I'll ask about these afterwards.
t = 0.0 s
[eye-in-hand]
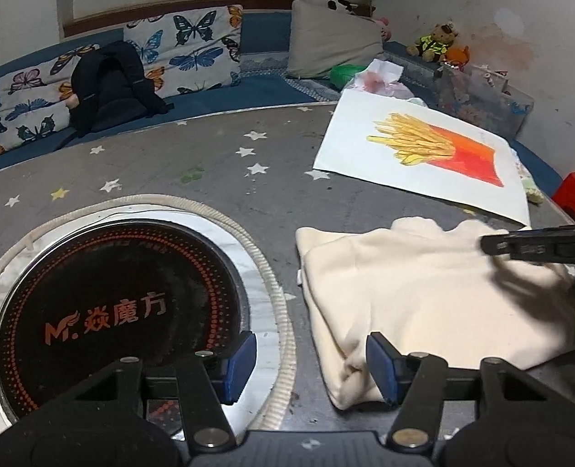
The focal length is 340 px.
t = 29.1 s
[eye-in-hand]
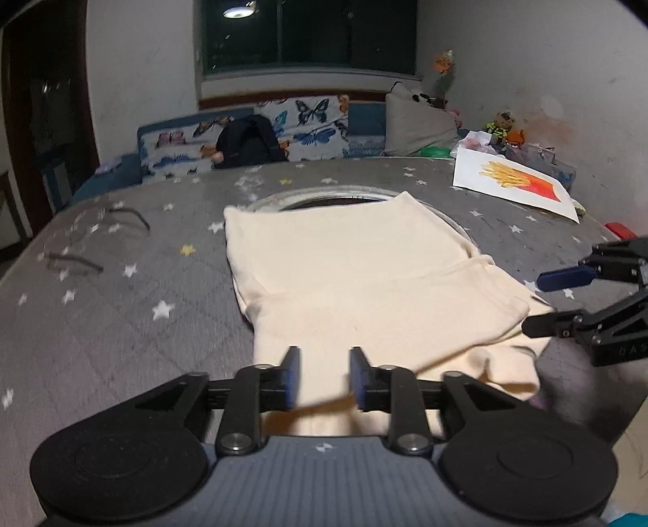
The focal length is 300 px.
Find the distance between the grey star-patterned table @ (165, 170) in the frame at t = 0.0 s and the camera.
38.7 centimeters
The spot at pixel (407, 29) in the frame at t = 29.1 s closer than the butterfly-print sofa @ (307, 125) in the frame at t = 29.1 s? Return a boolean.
false
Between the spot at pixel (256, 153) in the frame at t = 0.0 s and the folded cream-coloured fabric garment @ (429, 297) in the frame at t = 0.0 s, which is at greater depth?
the spot at pixel (256, 153) in the frame at t = 0.0 s
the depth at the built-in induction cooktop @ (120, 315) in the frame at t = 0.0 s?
24.2 centimeters
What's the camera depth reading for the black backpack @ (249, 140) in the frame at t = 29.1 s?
136.7 centimeters
